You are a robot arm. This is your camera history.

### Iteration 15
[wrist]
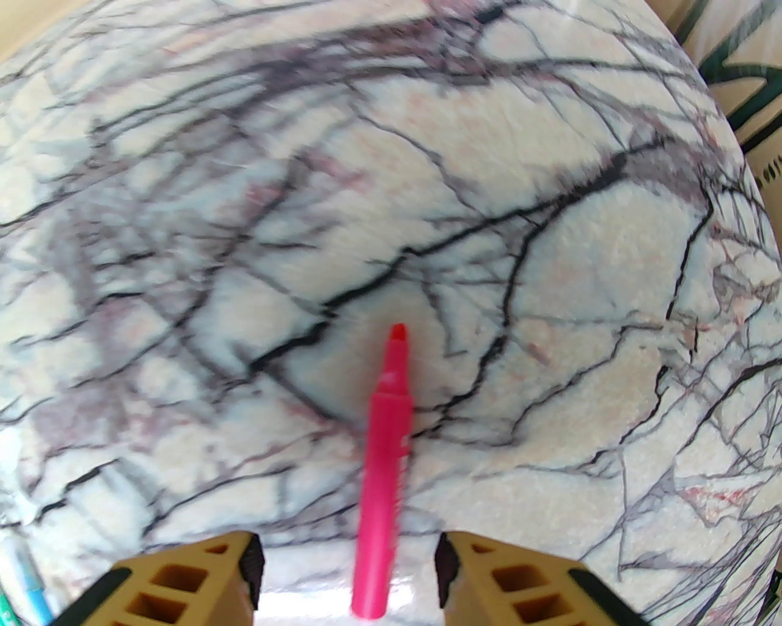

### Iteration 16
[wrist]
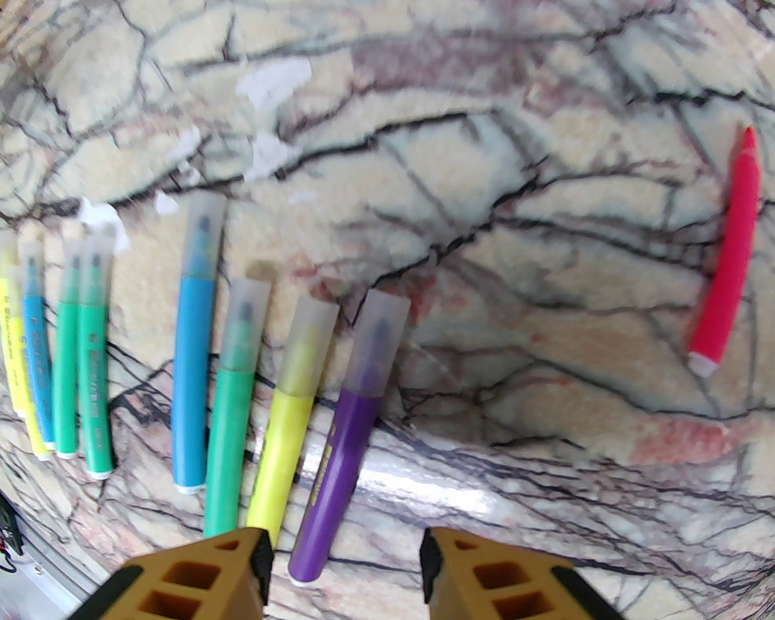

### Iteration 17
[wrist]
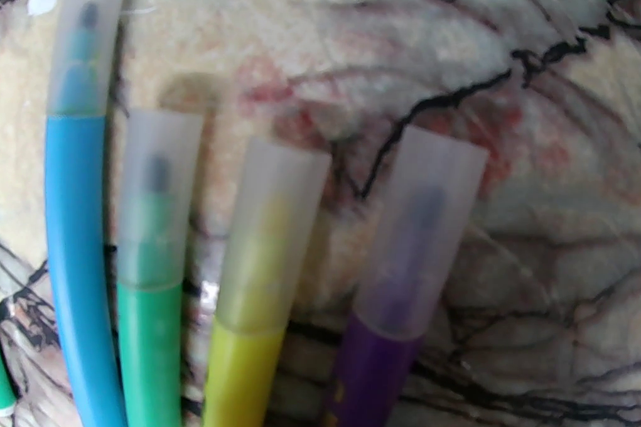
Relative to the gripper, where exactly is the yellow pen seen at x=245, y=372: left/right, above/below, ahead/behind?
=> left by 0.025 meters / up by 0.019 meters / back by 0.003 meters
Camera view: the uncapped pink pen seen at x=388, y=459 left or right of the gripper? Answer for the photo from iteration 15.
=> right
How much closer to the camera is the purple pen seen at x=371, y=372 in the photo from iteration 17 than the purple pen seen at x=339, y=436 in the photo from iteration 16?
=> 0.066 meters
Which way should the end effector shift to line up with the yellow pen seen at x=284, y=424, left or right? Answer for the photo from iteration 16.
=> left
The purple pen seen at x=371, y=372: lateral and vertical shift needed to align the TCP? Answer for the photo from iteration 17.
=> right by 0.000 meters / up by 0.023 meters
